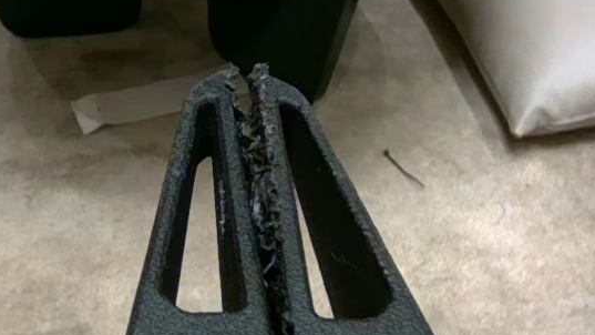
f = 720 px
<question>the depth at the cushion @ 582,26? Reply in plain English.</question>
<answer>From the viewpoint of this photo, the cushion @ 582,26 is 109.4 centimetres away.</answer>
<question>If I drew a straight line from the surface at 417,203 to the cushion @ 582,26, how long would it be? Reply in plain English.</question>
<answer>The distance separating the surface at 417,203 and the cushion @ 582,26 is roughly 36.2 centimetres.</answer>
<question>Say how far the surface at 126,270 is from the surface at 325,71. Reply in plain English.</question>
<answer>The direct distance between the surface at 126,270 and the surface at 325,71 works out to 39.8 centimetres.</answer>
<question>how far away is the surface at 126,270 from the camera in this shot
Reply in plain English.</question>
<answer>The surface at 126,270 is at a depth of 86.4 centimetres.</answer>
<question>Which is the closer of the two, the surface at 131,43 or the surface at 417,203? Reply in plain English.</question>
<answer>Looking at the surface at 131,43 and the surface at 417,203, the camera sits closer to the surface at 417,203.</answer>
